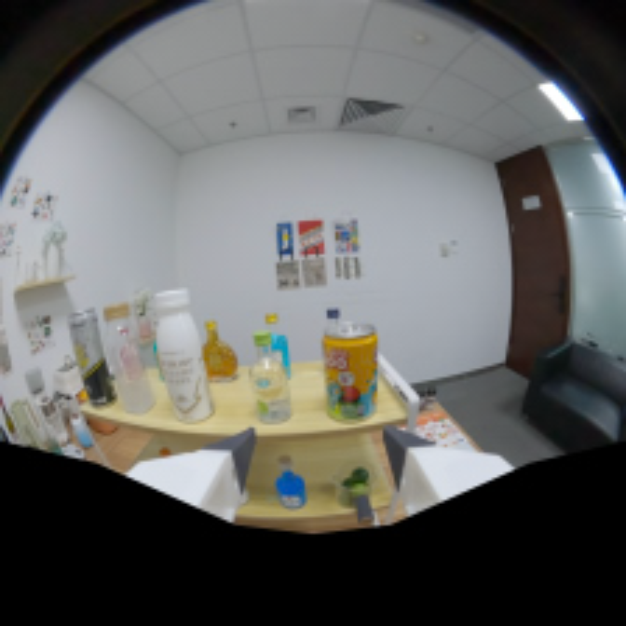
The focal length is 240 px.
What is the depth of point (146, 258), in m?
1.45
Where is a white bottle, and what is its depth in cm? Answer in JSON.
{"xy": [183, 359], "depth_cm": 22.4}
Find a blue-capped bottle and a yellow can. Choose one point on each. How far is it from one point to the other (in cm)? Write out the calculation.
Blue-capped bottle: pixel (289, 487), depth ~ 26.3 cm
Yellow can: pixel (350, 370), depth ~ 21.8 cm
Difference across the image ~ 19.0 cm
Depth difference = 26.3 - 21.8 = 4.5 cm
Distance = sqrt(difference across the image**2 + depth difference**2) = sqrt(19.0**2 + 4.5**2) = 19.5 cm
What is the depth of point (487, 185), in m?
1.93
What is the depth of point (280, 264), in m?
2.00
